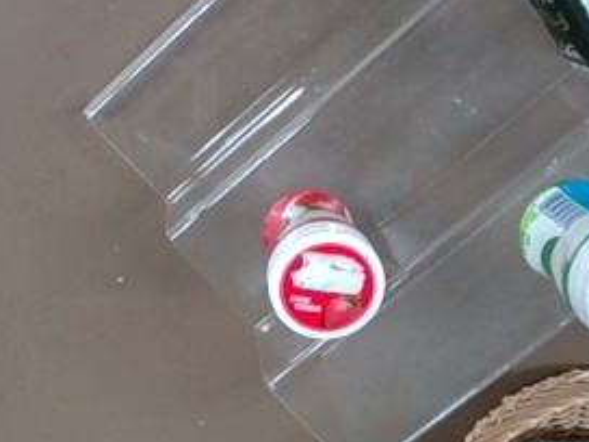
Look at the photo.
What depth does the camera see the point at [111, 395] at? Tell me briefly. Roughly 59.2 centimeters.
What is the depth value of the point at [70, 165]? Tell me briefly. Around 54.0 centimeters.
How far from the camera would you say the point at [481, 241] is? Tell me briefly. 42.6 centimeters or so.
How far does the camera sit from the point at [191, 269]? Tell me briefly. 57.0 centimeters from the camera.
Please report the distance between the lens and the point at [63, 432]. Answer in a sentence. That's 59.7 centimeters.
